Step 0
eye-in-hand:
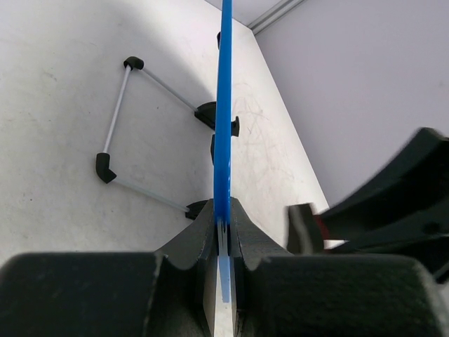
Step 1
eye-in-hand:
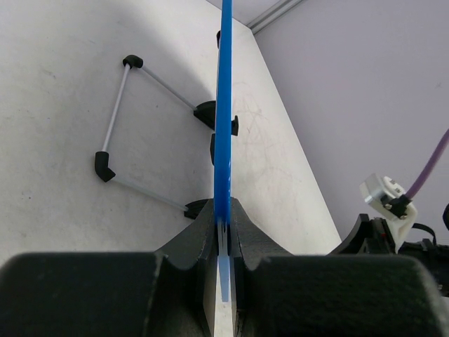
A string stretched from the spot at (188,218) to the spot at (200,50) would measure 29.7cm.
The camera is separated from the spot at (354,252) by 34.7cm.
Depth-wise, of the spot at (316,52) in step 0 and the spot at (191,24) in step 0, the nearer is the spot at (191,24) in step 0.
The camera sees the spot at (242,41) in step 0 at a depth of 67.1cm.
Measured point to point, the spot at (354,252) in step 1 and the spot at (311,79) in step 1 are 54.5cm apart.
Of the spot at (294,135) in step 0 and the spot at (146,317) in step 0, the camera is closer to the spot at (146,317) in step 0.
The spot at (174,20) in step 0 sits 41.8cm from the camera.
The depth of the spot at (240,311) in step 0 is 6.0cm.
